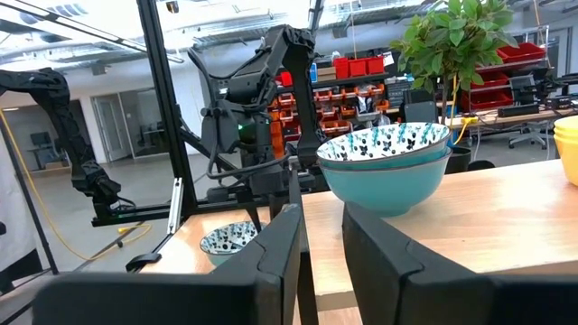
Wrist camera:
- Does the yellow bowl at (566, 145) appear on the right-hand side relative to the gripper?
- Yes
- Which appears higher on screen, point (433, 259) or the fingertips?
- The fingertips are higher in the image.
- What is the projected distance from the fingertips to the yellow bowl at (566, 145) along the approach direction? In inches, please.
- I'd say 6.4 inches.
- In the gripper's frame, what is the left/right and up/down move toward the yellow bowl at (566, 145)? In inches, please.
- The gripper should go 9.6 inches right and 0.8 inches down.
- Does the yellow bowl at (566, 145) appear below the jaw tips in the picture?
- No.
